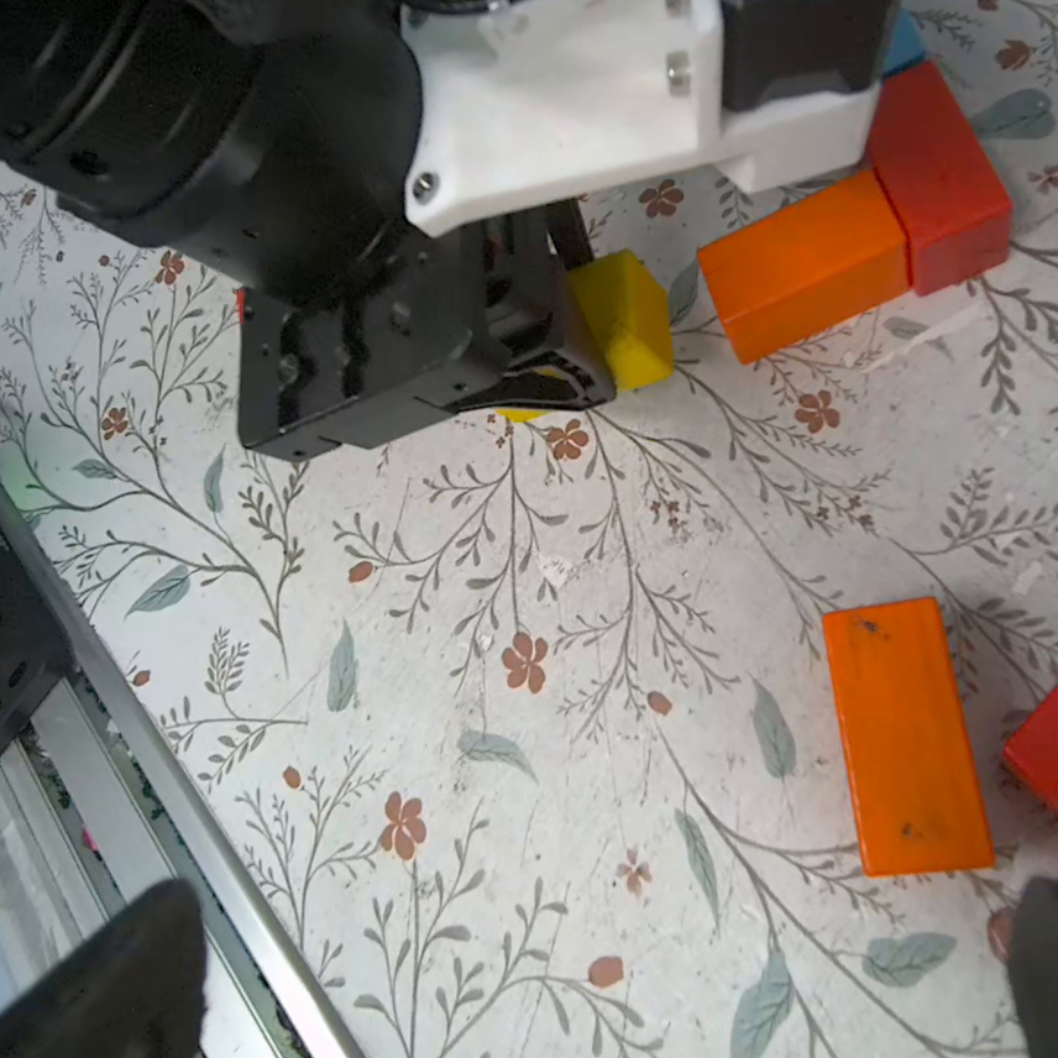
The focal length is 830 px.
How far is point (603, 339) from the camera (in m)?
0.25
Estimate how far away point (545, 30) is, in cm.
16.2
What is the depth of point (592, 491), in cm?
28.9
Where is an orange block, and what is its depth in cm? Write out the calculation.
Location: (900, 732)
Opposite edges: (846, 750), (966, 730)
Span in pixels = sqrt((966 - 846)^2 + (750 - 730)^2) = 122 px
Physical span: about 2.9 cm
Distance from the camera = focal length * physical span / span in pixels = 830 * 2.9 / 122 = 19.7 cm
